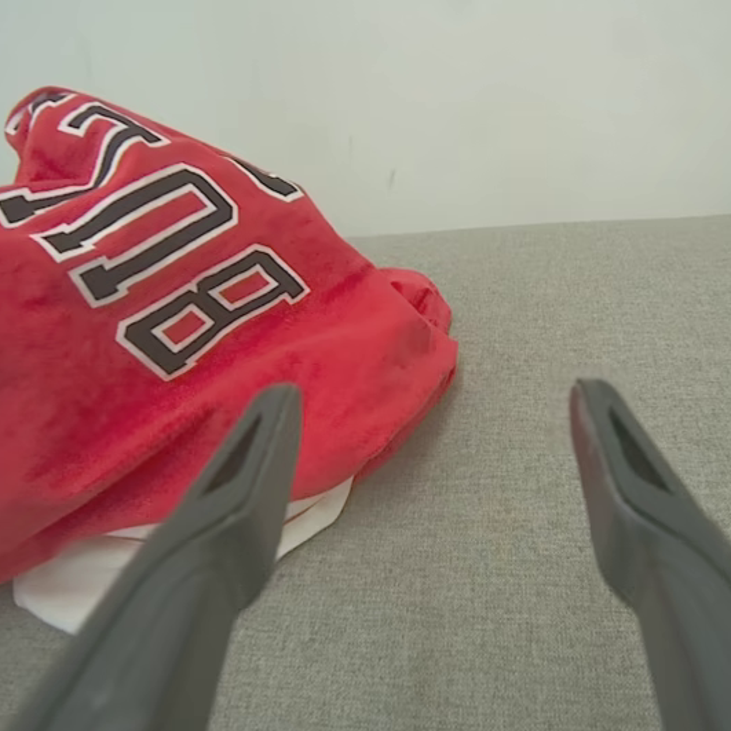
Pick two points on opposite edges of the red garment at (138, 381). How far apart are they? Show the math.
Real size ≈ 15.9 cm
Opposite edges: (5, 579), (277, 177)
Size in the image = sqrt((277 - 5)^2 + (579 - 177)^2) = 485 px
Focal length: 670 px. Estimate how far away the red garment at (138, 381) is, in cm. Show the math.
Distance = focal length * real size / size in the image = 670 * 15.9 / 485 = 22.0 cm
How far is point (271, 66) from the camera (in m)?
0.589
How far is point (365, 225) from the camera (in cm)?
65.4
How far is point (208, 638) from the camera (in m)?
0.073
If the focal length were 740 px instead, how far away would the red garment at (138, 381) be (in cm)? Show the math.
Distance = focal length * real size / size in the image = 740 * 15.9 / 485 = 24.3 cm
